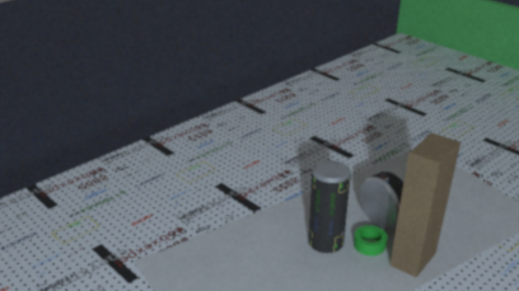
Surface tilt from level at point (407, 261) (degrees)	90
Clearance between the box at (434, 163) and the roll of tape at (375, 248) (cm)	2.2
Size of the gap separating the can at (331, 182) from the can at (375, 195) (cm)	6.2
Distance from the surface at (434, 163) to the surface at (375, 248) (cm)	18.5
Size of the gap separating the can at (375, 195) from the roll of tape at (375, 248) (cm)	1.4
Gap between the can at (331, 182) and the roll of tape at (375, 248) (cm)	1.5
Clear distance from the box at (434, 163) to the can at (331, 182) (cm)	7.4
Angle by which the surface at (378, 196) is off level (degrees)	90
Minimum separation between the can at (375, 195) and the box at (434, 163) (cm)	1.8
